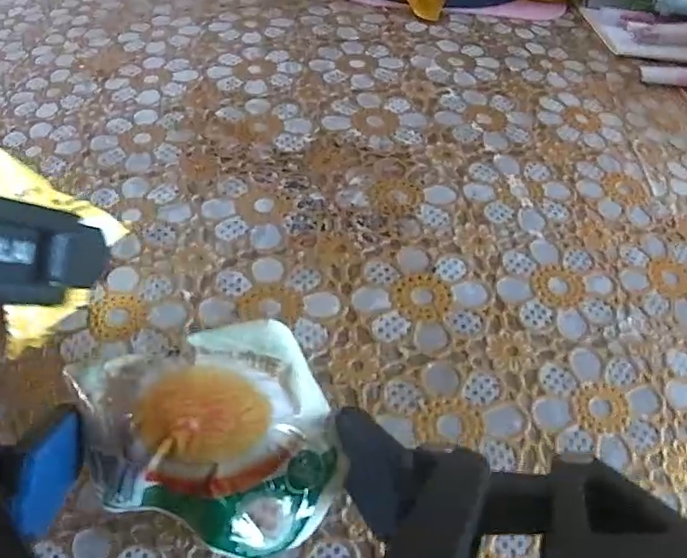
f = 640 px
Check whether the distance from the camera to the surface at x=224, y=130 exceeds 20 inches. nope
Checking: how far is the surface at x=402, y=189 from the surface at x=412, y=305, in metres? 0.053 metres
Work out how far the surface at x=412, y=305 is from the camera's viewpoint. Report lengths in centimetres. 20.1 centimetres
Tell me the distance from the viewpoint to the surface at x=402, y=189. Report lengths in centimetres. 23.5 centimetres
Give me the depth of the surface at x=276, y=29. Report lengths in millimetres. 309 millimetres
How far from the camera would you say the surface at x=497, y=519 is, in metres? 0.091 metres
